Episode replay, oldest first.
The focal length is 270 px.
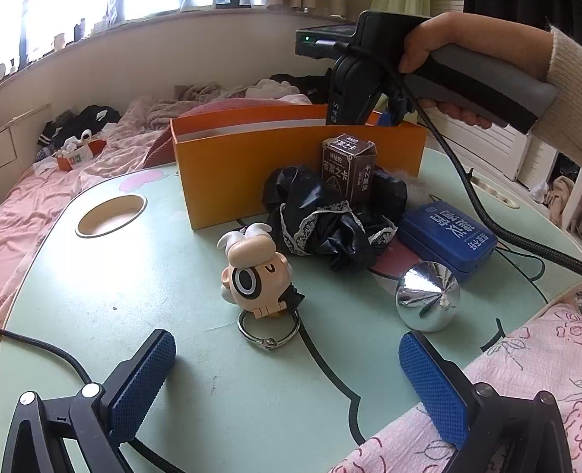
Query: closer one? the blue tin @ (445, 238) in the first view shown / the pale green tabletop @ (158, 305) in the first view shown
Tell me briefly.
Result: Should be the pale green tabletop.
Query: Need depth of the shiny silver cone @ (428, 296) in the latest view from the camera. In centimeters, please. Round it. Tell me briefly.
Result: About 11 centimetres from the camera.
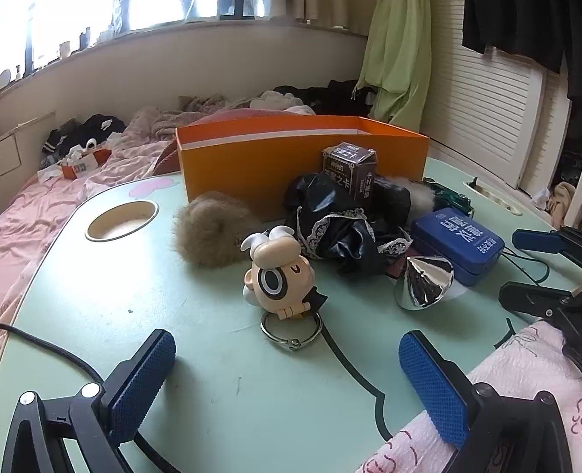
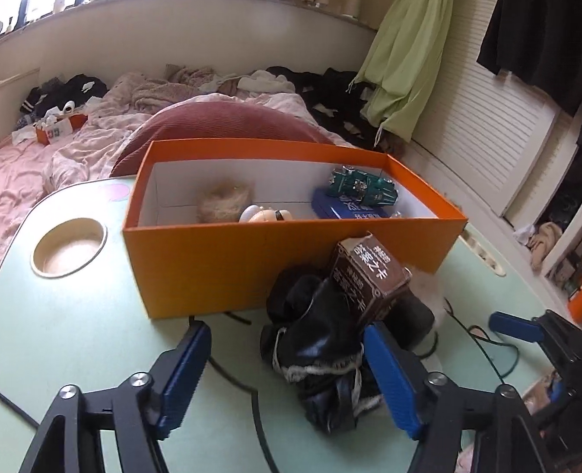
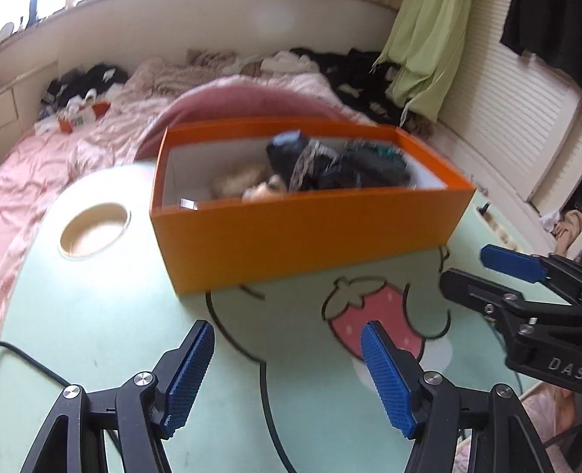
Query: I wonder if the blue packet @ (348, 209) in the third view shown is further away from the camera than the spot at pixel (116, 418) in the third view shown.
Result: Yes
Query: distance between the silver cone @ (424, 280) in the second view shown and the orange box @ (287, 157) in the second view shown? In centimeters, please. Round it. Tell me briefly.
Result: Somewhere around 12 centimetres.
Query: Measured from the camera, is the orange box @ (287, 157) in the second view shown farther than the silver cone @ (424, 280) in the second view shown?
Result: Yes
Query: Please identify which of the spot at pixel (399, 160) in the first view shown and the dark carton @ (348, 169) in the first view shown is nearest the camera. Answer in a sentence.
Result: That's the dark carton @ (348, 169) in the first view shown.
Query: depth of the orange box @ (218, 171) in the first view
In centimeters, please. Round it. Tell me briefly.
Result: 17 centimetres from the camera.
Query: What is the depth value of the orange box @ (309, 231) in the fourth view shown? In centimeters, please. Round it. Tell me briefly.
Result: 15 centimetres from the camera.
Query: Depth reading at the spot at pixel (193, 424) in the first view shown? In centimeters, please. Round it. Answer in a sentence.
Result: It's about 8 centimetres away.
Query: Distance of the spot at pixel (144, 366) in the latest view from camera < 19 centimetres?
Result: Yes
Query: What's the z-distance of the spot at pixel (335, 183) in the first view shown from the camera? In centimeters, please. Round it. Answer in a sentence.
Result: It's roughly 18 centimetres from the lens.
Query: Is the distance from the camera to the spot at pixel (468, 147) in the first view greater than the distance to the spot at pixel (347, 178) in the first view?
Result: Yes
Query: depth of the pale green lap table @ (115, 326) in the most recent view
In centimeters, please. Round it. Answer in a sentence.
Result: That's 13 centimetres.
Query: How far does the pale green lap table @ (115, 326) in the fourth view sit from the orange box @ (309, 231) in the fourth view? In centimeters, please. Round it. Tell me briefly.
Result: Just about 13 centimetres.
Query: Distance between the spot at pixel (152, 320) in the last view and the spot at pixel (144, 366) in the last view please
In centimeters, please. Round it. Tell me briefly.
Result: approx 3 centimetres
